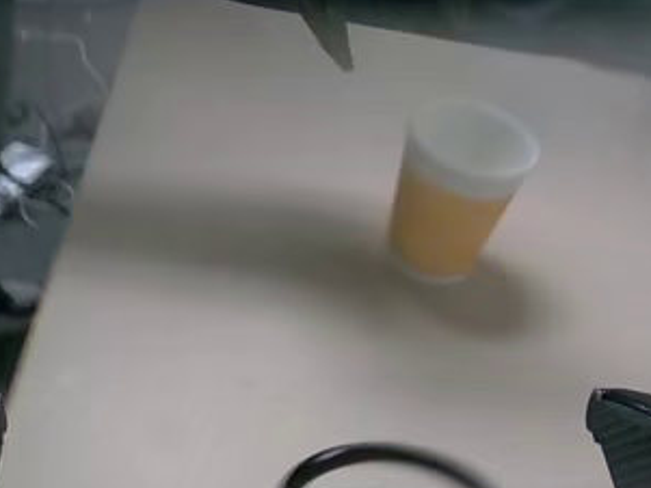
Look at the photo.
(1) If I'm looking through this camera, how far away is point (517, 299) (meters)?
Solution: roughly 0.506 m
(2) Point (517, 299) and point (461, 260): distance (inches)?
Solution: roughly 1.5 in
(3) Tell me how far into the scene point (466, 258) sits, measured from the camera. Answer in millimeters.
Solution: roughly 505 mm
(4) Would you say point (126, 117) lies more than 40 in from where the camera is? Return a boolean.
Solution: false
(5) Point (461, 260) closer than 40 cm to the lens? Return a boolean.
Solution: false
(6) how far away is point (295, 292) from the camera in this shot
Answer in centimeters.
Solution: roughly 47.2 cm
